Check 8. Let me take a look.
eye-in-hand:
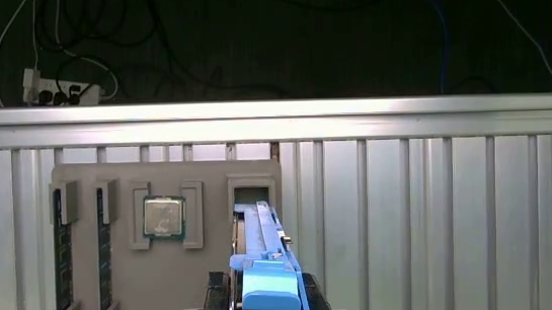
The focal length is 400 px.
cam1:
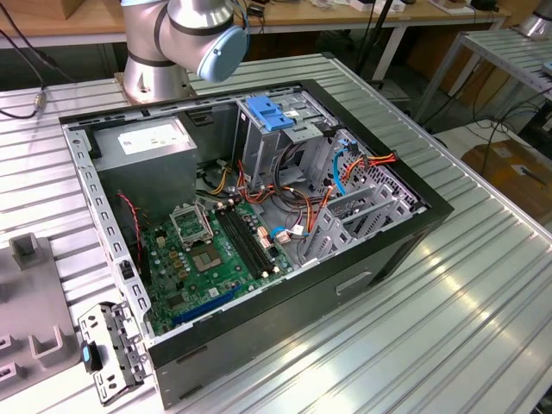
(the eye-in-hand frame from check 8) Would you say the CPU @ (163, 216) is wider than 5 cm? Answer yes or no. No
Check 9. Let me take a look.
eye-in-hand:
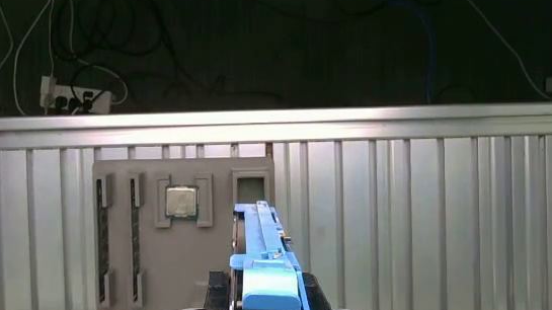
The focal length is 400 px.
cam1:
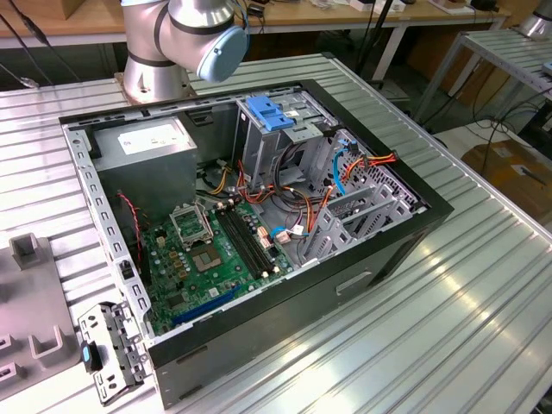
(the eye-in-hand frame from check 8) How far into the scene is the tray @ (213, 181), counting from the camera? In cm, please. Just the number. 36
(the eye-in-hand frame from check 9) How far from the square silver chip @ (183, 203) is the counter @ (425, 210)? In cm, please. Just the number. 28
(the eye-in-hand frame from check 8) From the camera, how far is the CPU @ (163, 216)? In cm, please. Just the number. 35
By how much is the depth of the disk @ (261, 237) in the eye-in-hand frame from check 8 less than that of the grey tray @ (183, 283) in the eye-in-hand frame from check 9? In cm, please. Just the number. 27
